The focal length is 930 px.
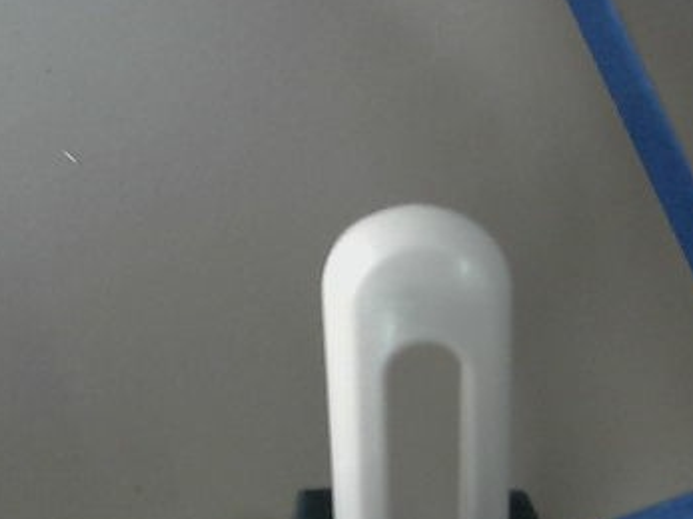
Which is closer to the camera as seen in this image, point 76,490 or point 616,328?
point 616,328

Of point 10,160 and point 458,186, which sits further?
point 10,160

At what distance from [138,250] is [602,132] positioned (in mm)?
135

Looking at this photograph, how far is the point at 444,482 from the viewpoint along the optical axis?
0.19 m

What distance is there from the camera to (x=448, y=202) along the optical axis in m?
0.25

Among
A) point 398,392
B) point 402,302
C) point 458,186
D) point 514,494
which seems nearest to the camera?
point 402,302

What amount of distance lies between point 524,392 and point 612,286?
1.38 inches

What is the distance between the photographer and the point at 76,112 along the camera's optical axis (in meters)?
0.28

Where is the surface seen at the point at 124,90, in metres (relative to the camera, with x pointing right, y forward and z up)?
(-0.068, 0.280, 0.051)

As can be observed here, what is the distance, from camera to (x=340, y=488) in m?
0.14

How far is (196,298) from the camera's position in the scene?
0.27 metres

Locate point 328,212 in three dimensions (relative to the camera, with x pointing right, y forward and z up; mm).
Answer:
(-5, 259, 13)

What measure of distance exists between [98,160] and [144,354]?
0.199 ft

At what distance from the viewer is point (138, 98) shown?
279mm

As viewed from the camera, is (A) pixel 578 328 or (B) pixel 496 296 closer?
(B) pixel 496 296

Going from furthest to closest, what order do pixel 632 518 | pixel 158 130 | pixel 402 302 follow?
pixel 158 130, pixel 632 518, pixel 402 302

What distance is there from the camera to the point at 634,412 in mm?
232

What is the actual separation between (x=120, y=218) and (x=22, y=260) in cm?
3.4

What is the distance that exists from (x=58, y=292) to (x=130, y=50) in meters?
0.08

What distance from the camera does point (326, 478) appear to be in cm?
24.9

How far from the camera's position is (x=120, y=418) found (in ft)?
0.87

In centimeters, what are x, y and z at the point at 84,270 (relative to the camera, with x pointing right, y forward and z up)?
(-7.7, 27.5, -0.3)

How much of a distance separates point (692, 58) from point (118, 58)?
0.544ft
